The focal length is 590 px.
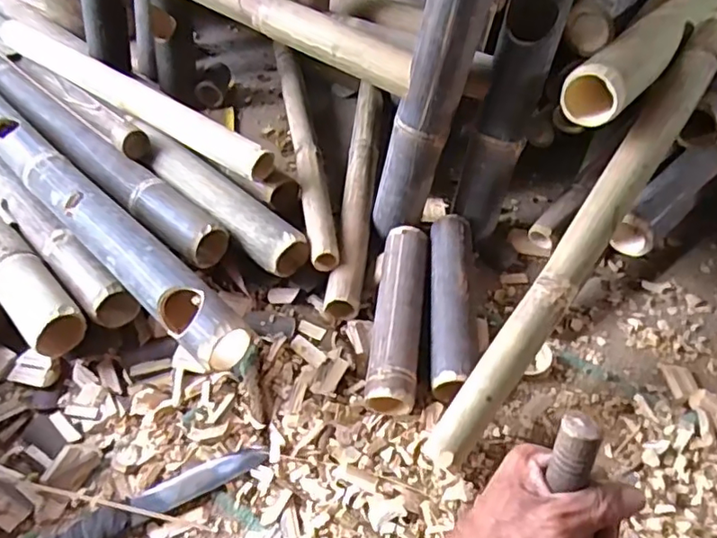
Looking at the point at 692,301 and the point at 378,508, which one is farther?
the point at 692,301

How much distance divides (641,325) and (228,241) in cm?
57.1

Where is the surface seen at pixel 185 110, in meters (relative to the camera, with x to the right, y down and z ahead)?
(-0.271, -0.250, 0.926)

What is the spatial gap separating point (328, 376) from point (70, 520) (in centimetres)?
32.1

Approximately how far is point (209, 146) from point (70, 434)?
439 millimetres

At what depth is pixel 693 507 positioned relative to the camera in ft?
2.052

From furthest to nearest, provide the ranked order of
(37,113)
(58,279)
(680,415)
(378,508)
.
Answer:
1. (37,113)
2. (58,279)
3. (680,415)
4. (378,508)

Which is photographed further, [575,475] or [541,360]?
[541,360]

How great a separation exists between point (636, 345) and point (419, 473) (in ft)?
1.096

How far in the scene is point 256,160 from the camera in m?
0.835

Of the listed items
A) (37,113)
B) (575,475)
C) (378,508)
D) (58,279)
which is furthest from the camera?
(37,113)

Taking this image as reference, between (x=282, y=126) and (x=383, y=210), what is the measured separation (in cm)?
33.0

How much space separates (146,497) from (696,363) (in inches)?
26.62

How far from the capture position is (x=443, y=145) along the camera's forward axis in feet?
2.488

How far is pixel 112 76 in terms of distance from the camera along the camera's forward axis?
1.010 meters

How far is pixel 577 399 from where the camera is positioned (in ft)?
2.333

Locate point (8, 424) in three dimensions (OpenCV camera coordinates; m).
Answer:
(-0.419, 0.186, 0.706)

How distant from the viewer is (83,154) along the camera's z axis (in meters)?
0.908

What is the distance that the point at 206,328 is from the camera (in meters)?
0.620

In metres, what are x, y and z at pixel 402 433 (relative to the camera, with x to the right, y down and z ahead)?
(0.051, 0.189, 0.677)

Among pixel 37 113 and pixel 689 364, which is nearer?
pixel 689 364

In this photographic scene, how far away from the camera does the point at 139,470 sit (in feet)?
2.177

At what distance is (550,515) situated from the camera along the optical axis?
0.365m
